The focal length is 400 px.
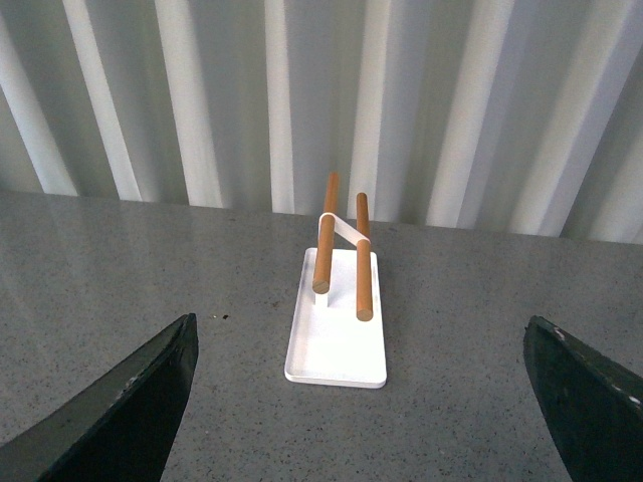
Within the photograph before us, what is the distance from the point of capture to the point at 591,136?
2.005ft

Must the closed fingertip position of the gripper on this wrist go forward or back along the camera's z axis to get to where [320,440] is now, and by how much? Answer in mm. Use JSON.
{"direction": "forward", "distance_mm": 264}

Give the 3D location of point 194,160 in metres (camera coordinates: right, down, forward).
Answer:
(-0.222, -0.152, 0.700)

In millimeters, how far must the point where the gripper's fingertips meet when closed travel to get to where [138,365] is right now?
51

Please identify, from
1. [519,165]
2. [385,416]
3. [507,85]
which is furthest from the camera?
[519,165]

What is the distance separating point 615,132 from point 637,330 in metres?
0.32

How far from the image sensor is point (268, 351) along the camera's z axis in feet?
1.49

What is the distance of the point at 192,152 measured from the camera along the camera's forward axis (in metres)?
0.69

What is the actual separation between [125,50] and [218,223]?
0.31 meters

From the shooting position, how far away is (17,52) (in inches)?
24.69

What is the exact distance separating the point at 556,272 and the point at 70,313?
2.238 feet

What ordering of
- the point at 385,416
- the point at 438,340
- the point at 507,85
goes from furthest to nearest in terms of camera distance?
the point at 507,85 → the point at 438,340 → the point at 385,416

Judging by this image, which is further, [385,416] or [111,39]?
[111,39]

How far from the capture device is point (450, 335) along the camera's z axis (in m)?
0.49

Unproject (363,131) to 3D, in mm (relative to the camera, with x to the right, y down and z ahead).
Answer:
(67, -187, 646)

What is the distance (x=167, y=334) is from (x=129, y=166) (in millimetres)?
716

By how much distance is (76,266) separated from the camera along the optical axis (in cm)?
58.3

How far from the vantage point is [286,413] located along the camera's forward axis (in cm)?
38.9

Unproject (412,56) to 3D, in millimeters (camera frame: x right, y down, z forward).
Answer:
(131, -275, 576)

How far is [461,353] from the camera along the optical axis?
0.46 m

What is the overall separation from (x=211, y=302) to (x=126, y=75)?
409 mm

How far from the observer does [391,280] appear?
57.7 cm

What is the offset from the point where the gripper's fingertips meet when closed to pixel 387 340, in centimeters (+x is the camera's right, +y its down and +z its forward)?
(6.9, 9.0, 37.3)

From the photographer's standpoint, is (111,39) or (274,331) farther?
(111,39)

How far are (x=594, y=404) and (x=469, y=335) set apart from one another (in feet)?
1.42

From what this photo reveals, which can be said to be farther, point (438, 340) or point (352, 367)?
point (438, 340)

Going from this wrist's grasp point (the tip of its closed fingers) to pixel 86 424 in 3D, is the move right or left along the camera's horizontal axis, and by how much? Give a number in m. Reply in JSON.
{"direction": "left", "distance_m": 0.046}
